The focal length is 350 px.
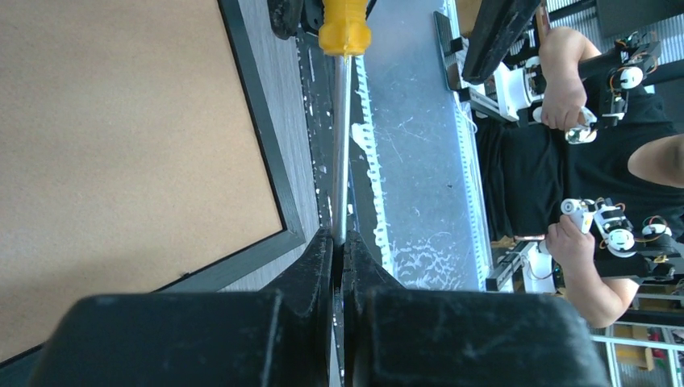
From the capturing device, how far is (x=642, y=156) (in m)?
0.928

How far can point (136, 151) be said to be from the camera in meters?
0.215

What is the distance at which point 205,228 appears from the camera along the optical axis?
0.246 metres

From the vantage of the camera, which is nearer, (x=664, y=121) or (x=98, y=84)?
(x=98, y=84)

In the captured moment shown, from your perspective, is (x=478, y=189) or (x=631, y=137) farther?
(x=631, y=137)

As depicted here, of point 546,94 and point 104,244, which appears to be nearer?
point 104,244

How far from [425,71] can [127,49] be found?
53.3cm

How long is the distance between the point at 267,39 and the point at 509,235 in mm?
1040

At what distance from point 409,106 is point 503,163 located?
2.134 ft

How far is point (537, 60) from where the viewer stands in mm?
959

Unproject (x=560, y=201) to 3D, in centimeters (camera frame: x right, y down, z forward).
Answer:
(65.8, 1.8, 103.7)

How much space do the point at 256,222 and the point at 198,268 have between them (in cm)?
6.0

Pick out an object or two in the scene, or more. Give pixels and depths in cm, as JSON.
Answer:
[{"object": "yellow-handled screwdriver", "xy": [340, 145], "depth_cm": 11.8}]

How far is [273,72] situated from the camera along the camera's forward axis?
34.3cm

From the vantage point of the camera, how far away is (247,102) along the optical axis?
289mm

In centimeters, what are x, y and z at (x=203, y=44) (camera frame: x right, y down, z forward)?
(-10.5, -11.5, 26.3)

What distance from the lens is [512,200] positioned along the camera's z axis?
3.537ft

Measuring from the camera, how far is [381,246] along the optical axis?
1.491ft
